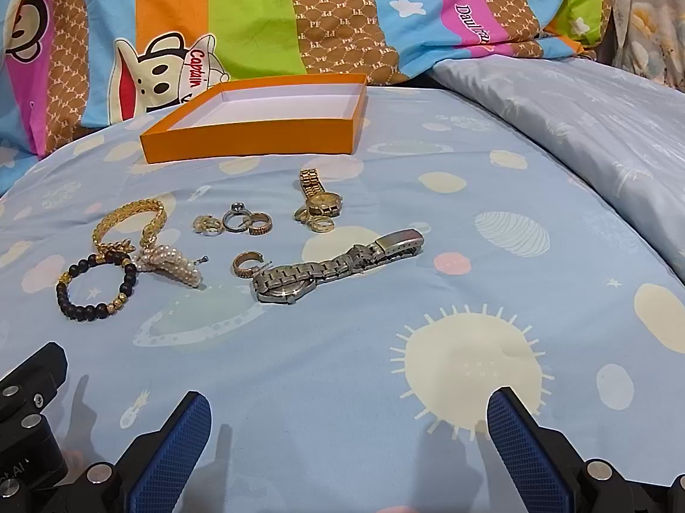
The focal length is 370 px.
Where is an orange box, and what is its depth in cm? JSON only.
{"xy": [207, 126], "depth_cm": 28.4}
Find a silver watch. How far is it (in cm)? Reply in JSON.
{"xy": [283, 284], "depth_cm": 17.9}
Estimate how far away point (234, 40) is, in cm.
47.4
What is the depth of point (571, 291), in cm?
17.8
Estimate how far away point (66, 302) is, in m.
0.175
